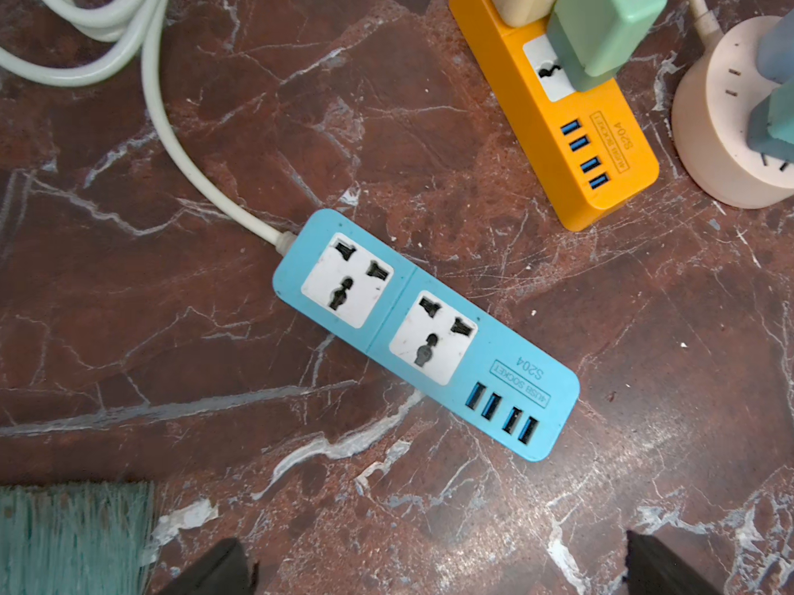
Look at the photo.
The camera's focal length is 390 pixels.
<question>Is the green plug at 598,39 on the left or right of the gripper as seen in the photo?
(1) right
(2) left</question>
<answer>1</answer>
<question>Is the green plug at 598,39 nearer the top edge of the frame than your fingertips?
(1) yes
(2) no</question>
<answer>1</answer>
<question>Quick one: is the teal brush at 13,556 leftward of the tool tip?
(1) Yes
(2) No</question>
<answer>1</answer>
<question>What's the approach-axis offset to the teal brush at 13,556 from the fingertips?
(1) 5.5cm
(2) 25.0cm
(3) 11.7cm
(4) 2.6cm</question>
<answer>1</answer>
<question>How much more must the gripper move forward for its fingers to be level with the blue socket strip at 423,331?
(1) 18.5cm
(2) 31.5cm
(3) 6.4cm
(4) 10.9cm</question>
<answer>4</answer>
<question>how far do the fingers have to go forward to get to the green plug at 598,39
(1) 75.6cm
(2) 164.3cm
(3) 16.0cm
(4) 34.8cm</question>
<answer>3</answer>
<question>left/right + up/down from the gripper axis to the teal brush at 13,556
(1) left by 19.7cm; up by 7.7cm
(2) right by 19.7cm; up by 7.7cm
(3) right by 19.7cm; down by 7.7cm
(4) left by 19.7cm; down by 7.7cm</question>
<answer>4</answer>
